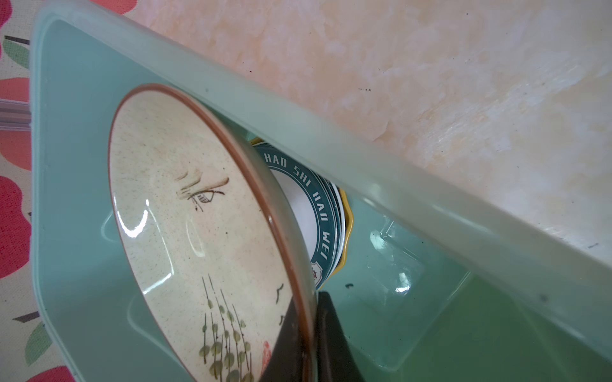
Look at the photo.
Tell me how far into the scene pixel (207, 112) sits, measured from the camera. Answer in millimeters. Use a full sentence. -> Pixel (207, 112) has a depth from the camera of 78 mm.
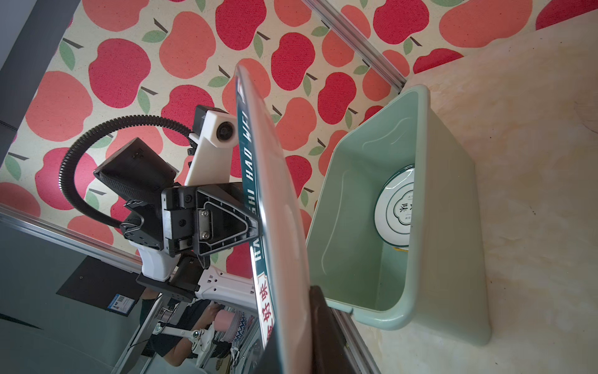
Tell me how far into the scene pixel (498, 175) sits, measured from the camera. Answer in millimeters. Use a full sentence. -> Pixel (498, 175) has a depth from the camera of 366 mm.
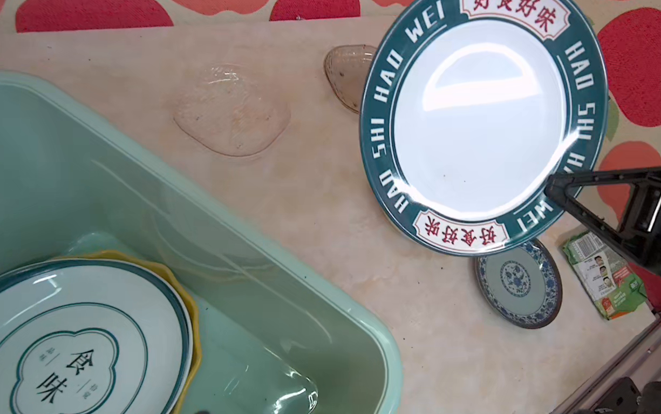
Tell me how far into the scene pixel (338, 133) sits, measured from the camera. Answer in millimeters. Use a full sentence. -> Pixel (338, 133) has a depth from the camera of 581 mm.
